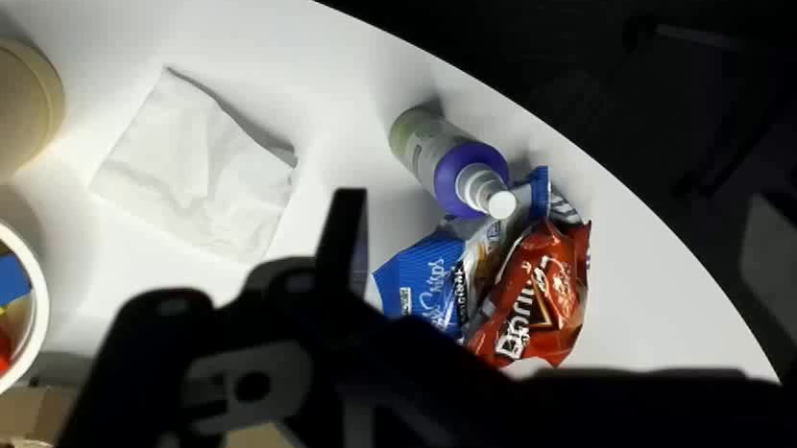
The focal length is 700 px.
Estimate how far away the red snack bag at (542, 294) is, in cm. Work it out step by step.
Real size ~ 12.6 cm
Opposite edges: (510, 363), (576, 224)
Size in the image = sqrt((576 - 510)**2 + (363 - 224)**2) = 154 px
Depth = focal length * real size / size in the image = 700 * 12.6 / 154 = 57.3 cm
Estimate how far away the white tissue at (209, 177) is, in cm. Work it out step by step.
Real size ~ 13.1 cm
Opposite edges: (128, 128), (279, 220)
Size in the image = sqrt((279 - 128)**2 + (220 - 128)**2) = 177 px
Depth = focal length * real size / size in the image = 700 * 13.1 / 177 = 51.8 cm
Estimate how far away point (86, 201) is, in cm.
52.2
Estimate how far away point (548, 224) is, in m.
0.553
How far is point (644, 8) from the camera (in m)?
1.503
